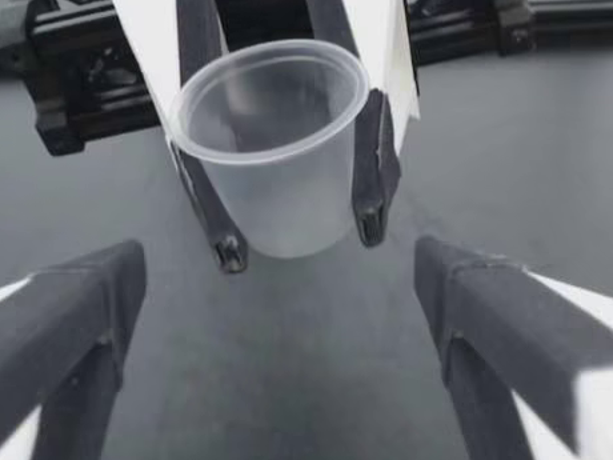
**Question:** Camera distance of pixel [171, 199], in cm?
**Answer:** Close to 44.3 centimeters.

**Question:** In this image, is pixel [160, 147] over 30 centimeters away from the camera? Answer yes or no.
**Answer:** Yes

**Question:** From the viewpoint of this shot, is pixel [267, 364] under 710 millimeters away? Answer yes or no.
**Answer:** Yes

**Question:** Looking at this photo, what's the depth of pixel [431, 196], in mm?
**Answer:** It's 437 millimeters away.

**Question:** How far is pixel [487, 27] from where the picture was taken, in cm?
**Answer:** Close to 24.9 centimeters.

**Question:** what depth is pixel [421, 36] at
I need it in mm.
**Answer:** Pixel [421, 36] sits about 249 millimeters away.

